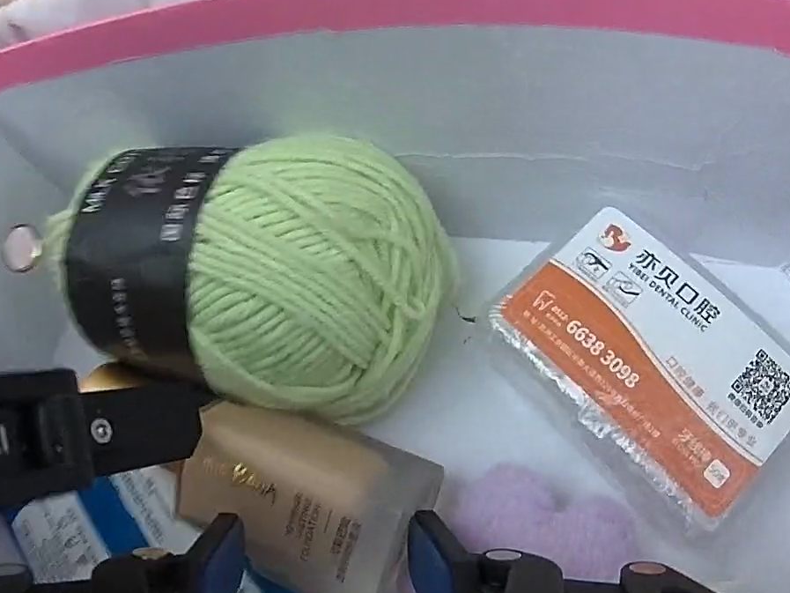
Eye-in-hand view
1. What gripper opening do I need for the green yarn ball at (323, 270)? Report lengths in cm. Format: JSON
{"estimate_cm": 6.8}
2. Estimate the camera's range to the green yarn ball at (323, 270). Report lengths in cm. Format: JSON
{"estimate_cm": 15.3}
